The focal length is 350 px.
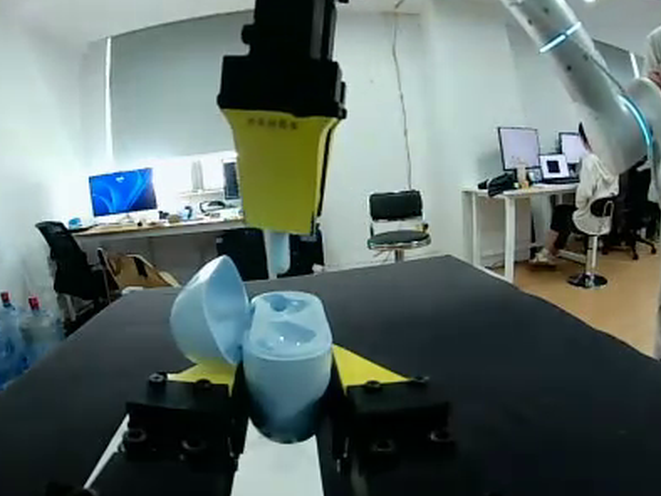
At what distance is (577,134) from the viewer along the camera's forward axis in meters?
2.867

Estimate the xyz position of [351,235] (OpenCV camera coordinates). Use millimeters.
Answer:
(173, -102, 2916)

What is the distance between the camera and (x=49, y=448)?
187mm

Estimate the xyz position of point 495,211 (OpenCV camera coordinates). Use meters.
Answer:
(1.411, -0.276, 2.764)

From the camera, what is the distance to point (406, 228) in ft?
7.284

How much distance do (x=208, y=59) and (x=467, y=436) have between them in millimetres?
3095

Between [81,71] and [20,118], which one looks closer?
[20,118]

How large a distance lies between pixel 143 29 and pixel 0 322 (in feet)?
8.742

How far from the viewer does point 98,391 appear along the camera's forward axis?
0.284m

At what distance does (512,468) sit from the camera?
177 mm

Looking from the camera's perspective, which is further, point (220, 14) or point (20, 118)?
point (220, 14)

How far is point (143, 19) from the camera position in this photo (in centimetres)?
220.8

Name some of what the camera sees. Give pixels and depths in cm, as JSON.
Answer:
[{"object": "earbud case", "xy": [287, 346], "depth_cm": 10.0}]

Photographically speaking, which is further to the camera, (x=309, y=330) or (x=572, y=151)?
(x=572, y=151)

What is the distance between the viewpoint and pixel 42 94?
1884mm

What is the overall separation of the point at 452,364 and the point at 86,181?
3287mm

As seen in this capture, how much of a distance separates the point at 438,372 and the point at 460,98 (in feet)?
9.410

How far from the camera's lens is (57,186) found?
2167mm
